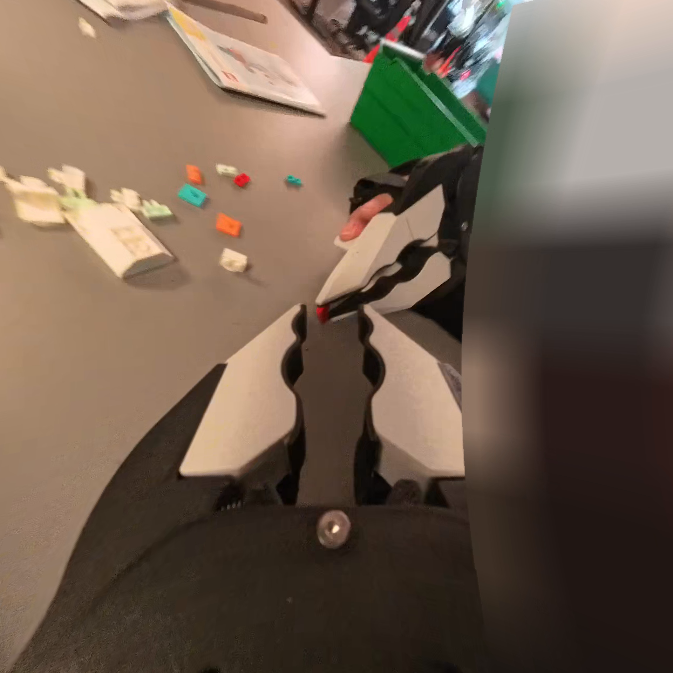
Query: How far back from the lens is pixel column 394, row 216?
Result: The camera is 15.8 centimeters from pixel column 394, row 216.
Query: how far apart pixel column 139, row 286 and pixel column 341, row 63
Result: I'd say 70.8 centimeters.
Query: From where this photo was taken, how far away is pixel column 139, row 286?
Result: 16.9 centimeters, roughly.
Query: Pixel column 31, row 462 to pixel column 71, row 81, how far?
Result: 27.2 centimeters or so.
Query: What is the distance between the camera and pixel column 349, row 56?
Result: Estimated at 353.3 centimeters.
